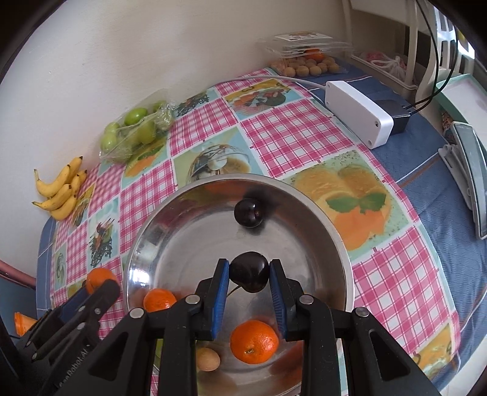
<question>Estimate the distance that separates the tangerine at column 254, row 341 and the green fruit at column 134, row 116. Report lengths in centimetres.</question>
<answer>42.1 centimeters</answer>
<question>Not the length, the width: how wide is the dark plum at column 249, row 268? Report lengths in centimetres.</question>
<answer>2.7 centimeters</answer>
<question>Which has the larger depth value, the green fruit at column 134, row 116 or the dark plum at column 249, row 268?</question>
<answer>the green fruit</answer>
